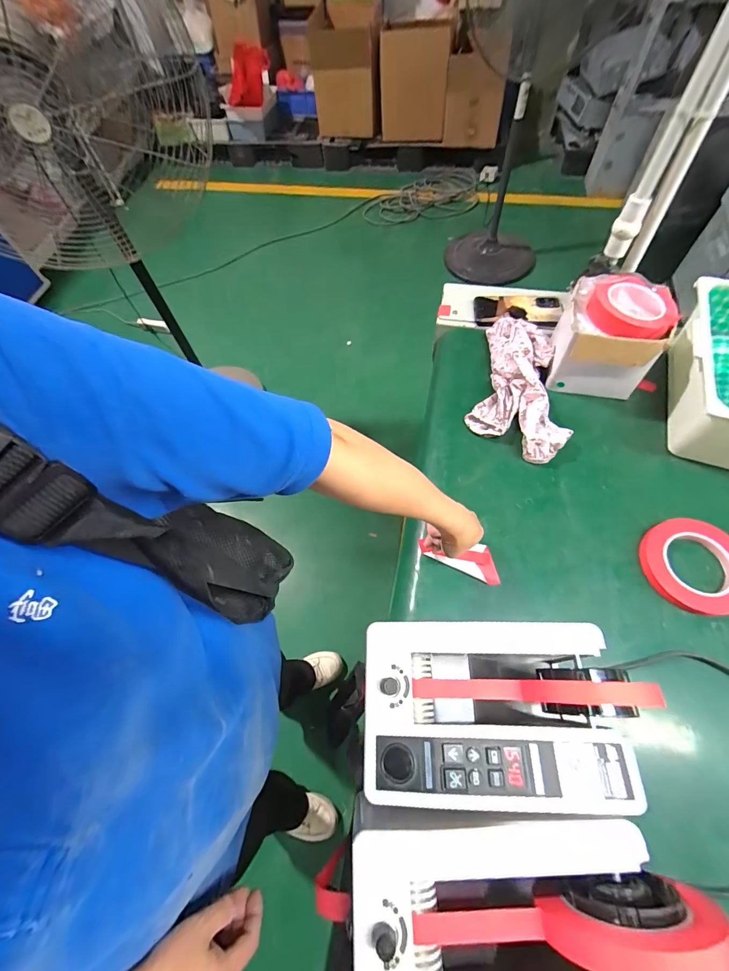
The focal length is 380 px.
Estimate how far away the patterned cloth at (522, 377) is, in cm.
62.6
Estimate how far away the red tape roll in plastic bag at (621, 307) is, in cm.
56.1
